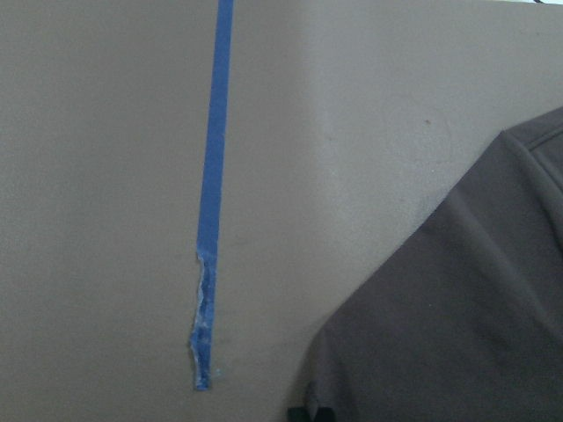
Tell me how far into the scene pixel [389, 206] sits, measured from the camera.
21.0 centimeters
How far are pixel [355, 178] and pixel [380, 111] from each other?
5.1 centimeters
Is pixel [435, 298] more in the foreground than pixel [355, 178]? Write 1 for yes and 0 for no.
1
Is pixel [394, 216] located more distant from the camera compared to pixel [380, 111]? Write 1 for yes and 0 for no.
0
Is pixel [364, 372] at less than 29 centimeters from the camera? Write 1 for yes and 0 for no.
1
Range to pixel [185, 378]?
16.6 centimeters
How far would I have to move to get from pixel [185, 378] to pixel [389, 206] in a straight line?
12.6 centimeters
